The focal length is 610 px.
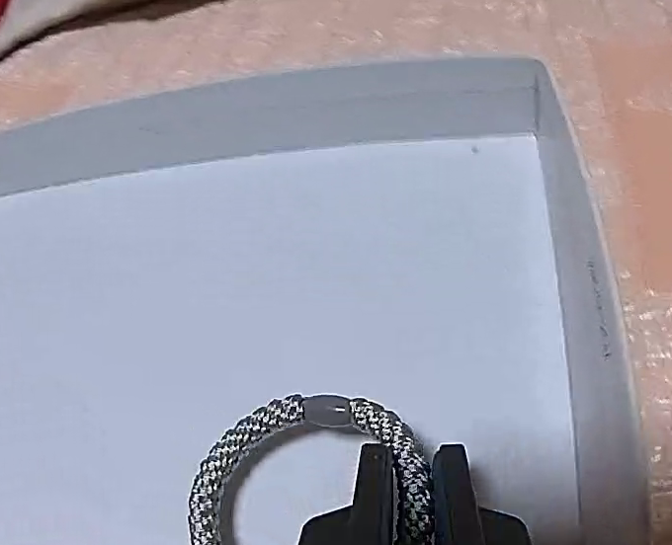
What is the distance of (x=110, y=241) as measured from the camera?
0.220m

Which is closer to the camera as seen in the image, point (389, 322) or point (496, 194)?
point (389, 322)

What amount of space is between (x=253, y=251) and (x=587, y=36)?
0.175 meters

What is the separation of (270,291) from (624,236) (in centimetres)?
10.8

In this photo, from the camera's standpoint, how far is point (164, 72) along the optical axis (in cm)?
30.8

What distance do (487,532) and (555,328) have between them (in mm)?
78

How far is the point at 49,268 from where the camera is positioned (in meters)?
0.219

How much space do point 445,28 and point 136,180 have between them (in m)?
0.160

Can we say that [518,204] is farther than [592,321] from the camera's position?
Yes

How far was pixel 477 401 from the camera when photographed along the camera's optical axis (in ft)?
0.478

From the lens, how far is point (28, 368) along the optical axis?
0.187m

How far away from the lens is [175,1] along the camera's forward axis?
382 mm

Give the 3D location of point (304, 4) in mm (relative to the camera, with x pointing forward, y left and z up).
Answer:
(328, 20, 154)

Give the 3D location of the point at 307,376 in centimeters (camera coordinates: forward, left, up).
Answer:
(16.1, 0.8, -2.8)

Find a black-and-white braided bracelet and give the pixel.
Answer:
(227,460)

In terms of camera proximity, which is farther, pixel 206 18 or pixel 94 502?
pixel 206 18

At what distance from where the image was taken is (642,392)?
13.6cm

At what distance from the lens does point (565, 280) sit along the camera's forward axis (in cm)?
15.6
